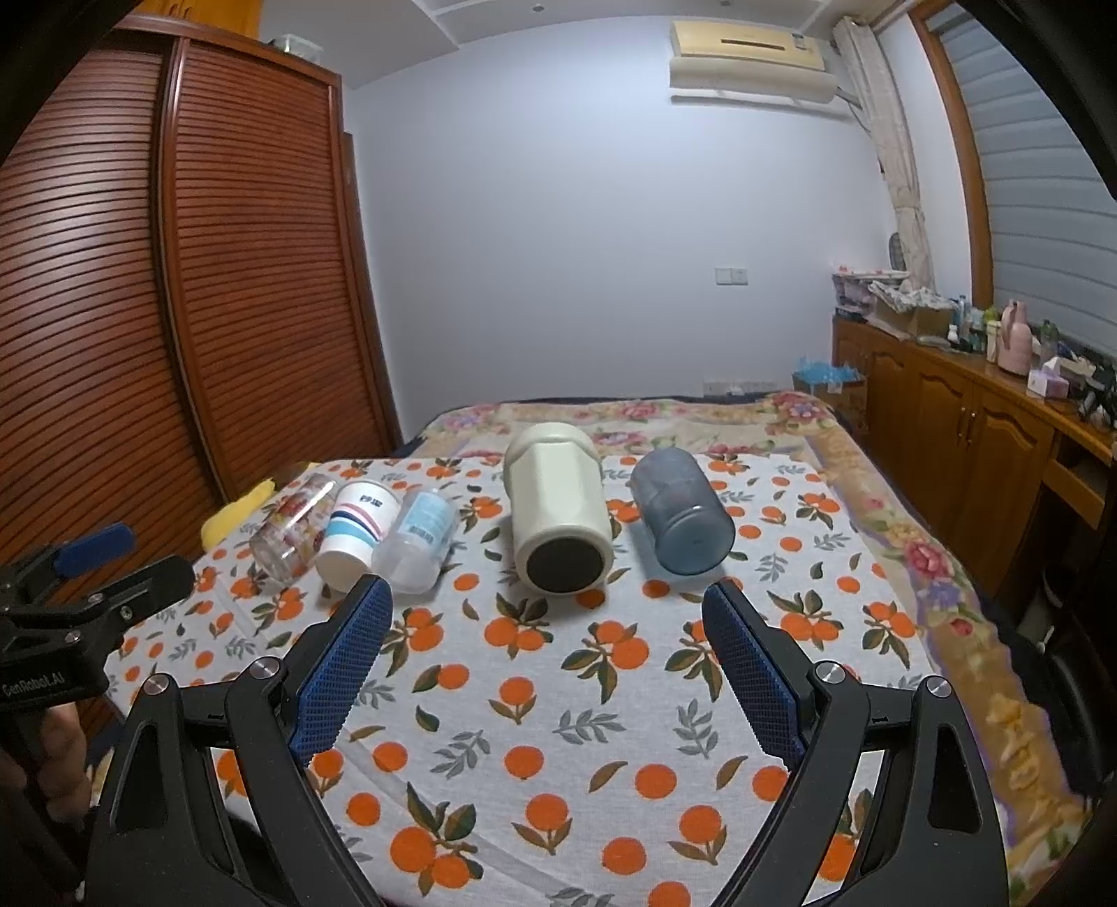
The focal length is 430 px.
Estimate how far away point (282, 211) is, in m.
0.873
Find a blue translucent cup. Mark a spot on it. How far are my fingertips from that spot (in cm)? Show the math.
Where the fingertips would meet: at (551, 580), depth ≈ 12.9 cm
Blue translucent cup: at (680, 520), depth ≈ 28.7 cm
Forward = object depth - fingertip depth = 28.7 - 12.9 = 15.8 cm
Right of the fingertips ≈ 9.1 cm
Down from the fingertips ≈ 0.4 cm
Total distance = √(forward² + right² + down²) = √(15.8² + 9.1² + 0.4²) = 18.2 cm
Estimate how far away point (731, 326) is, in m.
2.016
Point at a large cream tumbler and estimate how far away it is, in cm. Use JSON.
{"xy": [556, 520], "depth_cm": 27.9}
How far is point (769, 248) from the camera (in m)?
1.788
